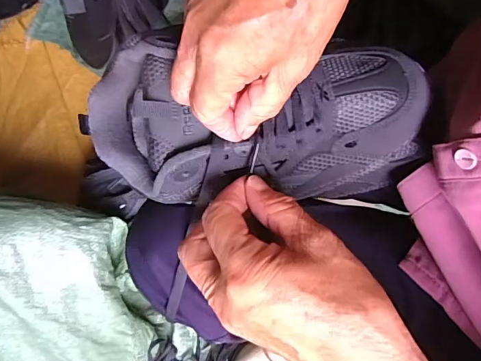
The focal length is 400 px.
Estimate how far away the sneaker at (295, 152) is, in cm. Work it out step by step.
Opposite edges: (80, 127), (431, 100)
Physical size parallel to the image plane ≈ 26.5 cm
Size in the image = sqrt((431 - 80)^2 + (127 - 100)^2) = 352 px
Depth = focal length * physical size / size in the image = 400 * 26.5 / 352 = 30.1 cm
